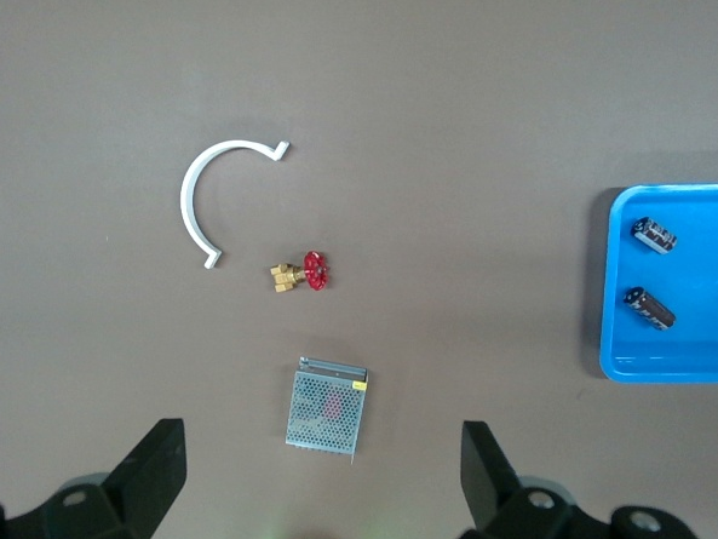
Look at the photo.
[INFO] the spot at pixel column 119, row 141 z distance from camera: 631mm.
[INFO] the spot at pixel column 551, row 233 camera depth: 636mm.
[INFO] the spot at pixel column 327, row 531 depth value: 718mm.
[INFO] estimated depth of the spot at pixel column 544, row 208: 631mm.
